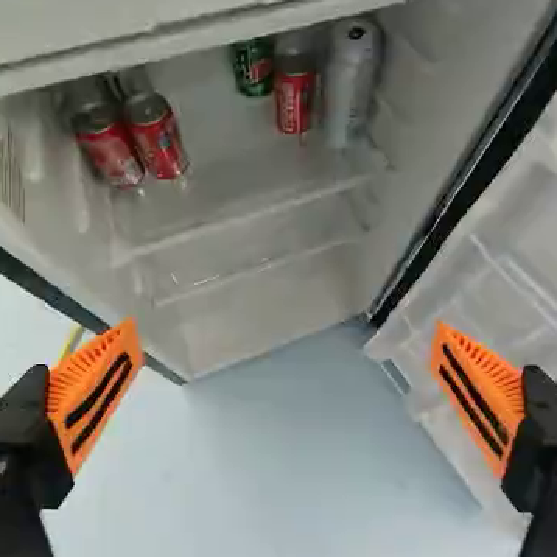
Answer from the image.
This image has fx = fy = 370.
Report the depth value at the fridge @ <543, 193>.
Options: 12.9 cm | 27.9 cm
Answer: 27.9 cm
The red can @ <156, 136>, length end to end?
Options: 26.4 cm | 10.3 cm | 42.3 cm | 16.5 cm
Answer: 10.3 cm
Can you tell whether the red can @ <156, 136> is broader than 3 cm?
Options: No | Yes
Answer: Yes
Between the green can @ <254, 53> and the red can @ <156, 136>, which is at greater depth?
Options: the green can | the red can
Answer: the green can
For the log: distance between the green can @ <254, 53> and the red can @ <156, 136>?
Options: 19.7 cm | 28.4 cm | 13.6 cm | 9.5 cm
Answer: 19.7 cm
